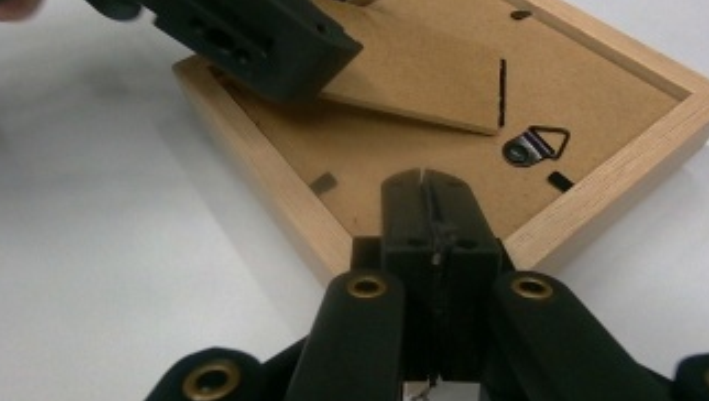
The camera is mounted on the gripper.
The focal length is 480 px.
- lens-to-spot at pixel 415,16 distance: 6.5 in.
- distance between the spot at pixel 415,16 and the spot at pixel 102,287: 5.3 in.
- the spot at pixel 562,7 depth beyond the spot at pixel 322,201: 1.9 in.
- the spot at pixel 626,47 depth estimate: 5.3 in.
